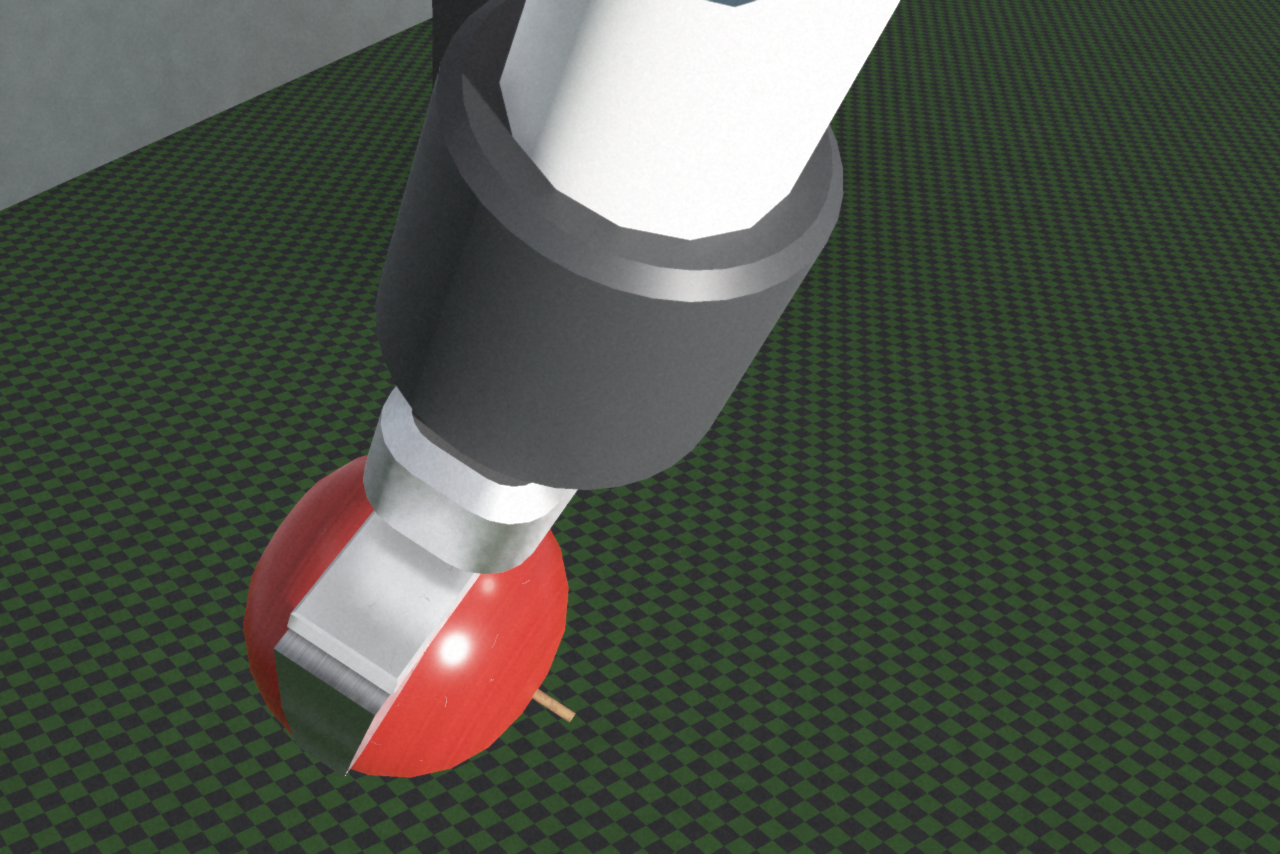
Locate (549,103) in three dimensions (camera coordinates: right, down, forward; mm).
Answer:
(-12, -42, 211)

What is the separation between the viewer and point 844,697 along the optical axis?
2.074 metres

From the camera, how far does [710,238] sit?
0.728ft

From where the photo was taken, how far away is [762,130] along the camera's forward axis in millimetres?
205

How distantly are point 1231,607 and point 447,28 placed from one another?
1.821m

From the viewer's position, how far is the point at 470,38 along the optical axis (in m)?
0.229

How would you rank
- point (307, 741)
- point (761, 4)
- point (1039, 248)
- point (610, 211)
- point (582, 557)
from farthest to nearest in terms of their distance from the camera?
1. point (1039, 248)
2. point (582, 557)
3. point (307, 741)
4. point (610, 211)
5. point (761, 4)

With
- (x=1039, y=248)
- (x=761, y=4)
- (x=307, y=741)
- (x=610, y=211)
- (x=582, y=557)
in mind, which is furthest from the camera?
(x=1039, y=248)

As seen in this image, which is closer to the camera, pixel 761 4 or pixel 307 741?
pixel 761 4

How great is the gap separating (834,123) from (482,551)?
3856 millimetres

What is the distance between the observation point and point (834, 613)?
223.0cm

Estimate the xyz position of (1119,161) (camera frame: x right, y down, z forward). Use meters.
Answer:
(1.156, -0.640, 3.893)

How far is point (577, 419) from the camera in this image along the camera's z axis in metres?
0.242

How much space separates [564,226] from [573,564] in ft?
6.869

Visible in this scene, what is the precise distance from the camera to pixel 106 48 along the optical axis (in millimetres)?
3410

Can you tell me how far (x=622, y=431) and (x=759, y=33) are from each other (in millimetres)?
75

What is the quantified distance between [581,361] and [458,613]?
117mm

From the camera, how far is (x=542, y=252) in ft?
0.706

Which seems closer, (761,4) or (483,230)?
(761,4)

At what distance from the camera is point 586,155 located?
0.694 feet

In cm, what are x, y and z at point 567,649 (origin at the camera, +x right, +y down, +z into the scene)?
(-9.5, 29.3, 212.6)

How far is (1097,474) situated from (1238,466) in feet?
0.822

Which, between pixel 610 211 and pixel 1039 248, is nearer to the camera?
pixel 610 211
